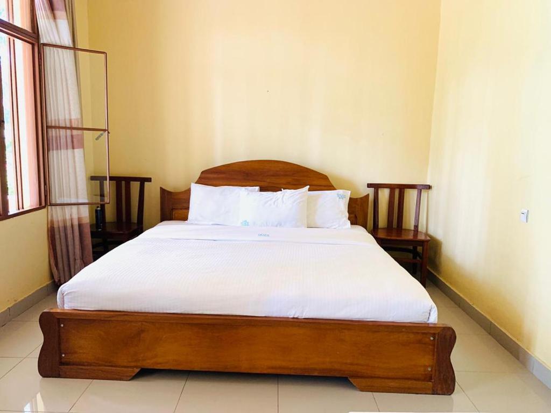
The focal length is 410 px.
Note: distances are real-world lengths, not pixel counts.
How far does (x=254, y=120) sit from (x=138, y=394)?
262 centimetres

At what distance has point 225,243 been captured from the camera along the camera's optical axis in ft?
9.84

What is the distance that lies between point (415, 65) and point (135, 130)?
2.73 m

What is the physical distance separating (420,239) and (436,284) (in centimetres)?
51

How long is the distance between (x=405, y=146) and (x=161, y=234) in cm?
241

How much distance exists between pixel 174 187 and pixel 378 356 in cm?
262

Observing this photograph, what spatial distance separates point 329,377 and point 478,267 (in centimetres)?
150

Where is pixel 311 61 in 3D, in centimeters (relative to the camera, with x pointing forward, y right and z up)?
(384, 34, 137)

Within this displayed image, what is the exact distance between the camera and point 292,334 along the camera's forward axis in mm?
2092

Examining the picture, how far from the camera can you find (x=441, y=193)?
369cm

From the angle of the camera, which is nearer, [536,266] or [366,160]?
[536,266]

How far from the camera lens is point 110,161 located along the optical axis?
13.1ft

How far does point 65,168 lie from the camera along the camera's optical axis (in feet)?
10.9

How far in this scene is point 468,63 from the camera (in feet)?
10.6

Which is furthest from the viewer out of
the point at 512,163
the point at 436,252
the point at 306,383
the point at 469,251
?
the point at 436,252

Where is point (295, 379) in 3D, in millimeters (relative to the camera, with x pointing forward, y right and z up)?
(2223, 110, -947)

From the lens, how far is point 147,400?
201cm

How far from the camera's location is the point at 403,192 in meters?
3.93

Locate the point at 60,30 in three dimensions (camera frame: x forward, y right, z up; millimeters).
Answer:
(3176, -1676, 1370)

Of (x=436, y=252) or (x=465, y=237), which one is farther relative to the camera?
(x=436, y=252)

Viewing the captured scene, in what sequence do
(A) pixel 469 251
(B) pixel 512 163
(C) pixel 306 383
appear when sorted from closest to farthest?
(C) pixel 306 383
(B) pixel 512 163
(A) pixel 469 251

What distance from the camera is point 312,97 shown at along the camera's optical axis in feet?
12.7

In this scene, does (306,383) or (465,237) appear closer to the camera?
(306,383)
